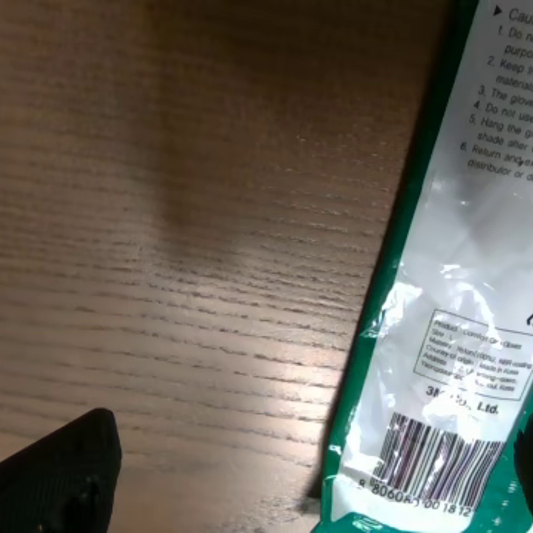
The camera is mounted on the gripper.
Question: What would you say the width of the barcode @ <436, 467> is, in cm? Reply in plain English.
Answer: The width across the barcode @ <436, 467> works out to 3.6 centimetres.

